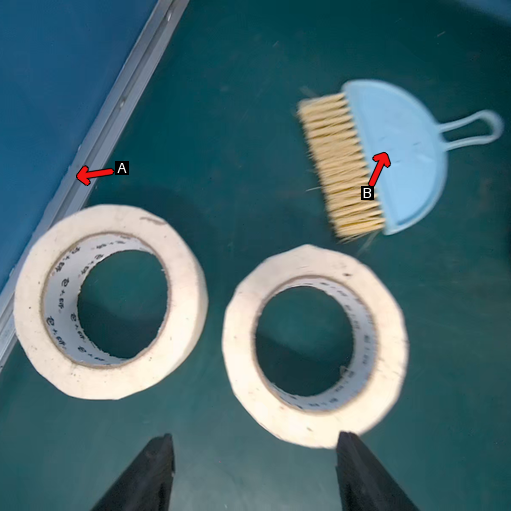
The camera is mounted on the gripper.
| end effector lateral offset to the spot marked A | Left 15.4 centimetres |
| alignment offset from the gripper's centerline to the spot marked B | Right 10.0 centimetres, then up 5.8 centimetres |
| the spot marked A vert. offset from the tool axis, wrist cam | Up 4.0 centimetres |
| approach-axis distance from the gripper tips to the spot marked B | 17.7 centimetres |
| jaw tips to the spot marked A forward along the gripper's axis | 19.0 centimetres |
